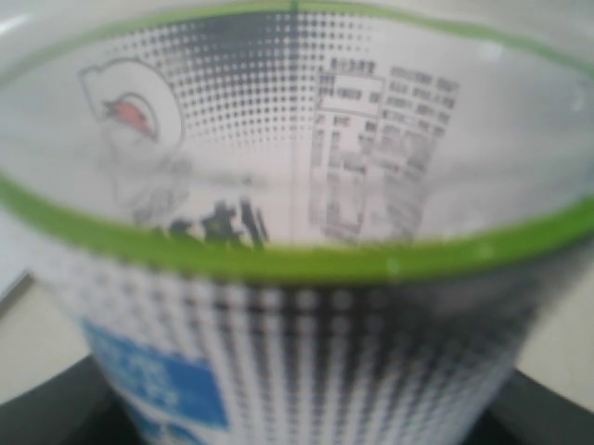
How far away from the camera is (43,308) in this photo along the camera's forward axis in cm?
21.2

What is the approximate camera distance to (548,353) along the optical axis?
17.4 cm

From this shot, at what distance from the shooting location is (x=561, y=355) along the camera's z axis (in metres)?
0.173

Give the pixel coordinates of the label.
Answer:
(297, 233)

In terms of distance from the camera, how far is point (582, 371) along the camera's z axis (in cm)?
16.7

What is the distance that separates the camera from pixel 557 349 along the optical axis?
0.574 feet

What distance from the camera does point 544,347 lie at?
17.7 cm

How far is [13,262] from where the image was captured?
9.38 inches

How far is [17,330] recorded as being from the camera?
20.2 centimetres
